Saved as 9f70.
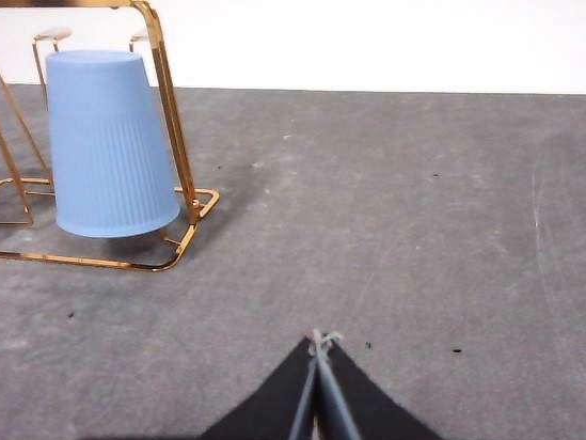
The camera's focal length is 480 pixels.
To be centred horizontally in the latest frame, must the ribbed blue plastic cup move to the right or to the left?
right
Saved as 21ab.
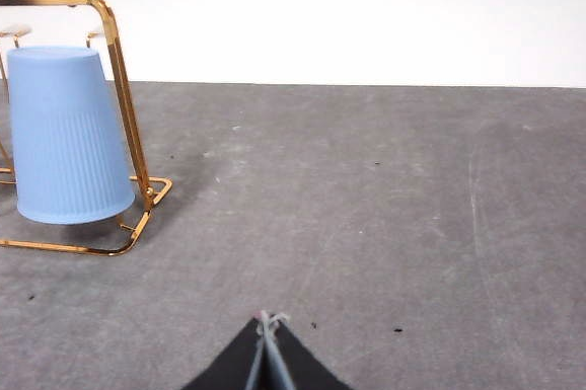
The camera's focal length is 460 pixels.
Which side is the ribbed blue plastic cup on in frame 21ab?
left
